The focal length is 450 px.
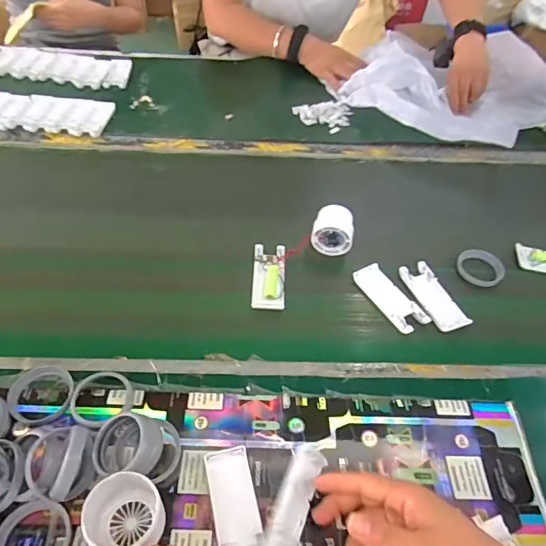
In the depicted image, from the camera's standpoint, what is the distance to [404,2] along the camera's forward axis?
241.2cm

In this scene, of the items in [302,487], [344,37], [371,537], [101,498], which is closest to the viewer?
[371,537]

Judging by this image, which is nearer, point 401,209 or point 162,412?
point 162,412

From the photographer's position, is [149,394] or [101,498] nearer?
[101,498]

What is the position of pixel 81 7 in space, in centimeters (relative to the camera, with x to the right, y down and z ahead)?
(-43.9, -60.8, 103.8)

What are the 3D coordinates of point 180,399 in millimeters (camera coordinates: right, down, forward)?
(-93, 128, 460)

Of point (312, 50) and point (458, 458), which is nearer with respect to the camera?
point (458, 458)

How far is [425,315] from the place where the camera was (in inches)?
22.00

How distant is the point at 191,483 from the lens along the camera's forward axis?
1.363ft

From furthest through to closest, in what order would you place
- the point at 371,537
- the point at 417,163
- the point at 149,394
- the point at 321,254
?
the point at 417,163 > the point at 321,254 > the point at 149,394 > the point at 371,537

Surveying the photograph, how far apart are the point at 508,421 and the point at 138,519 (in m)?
0.37

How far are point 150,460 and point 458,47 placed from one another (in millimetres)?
898

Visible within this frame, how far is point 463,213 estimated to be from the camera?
78.6 cm

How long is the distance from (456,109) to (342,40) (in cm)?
165.0

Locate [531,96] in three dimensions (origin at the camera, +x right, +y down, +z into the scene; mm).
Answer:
(488, -332, 856)

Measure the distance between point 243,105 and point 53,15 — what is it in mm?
530

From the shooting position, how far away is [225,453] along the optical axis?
0.42 meters

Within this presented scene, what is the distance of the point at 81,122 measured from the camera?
77.8cm

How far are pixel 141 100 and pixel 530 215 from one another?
721mm

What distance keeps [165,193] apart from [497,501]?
0.60 meters

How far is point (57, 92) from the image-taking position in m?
0.86

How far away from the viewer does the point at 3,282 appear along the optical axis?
0.63 m

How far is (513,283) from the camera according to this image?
61.7cm
